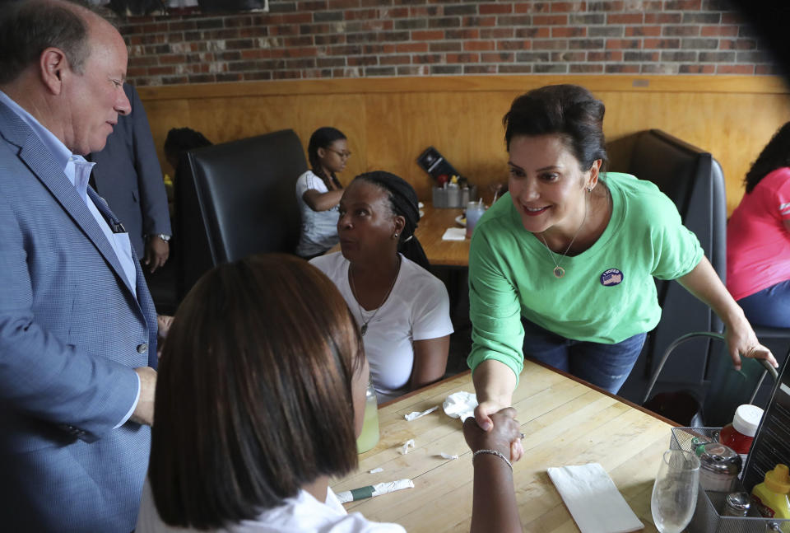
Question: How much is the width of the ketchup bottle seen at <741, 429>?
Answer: ~0.05 m

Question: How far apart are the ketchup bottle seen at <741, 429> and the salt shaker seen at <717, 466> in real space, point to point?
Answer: ~0.15 m

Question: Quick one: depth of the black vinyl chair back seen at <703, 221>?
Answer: ~2.47 m

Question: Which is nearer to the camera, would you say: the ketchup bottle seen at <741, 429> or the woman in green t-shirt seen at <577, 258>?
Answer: The ketchup bottle

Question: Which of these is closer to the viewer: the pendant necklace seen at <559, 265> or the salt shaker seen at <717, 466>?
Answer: The salt shaker

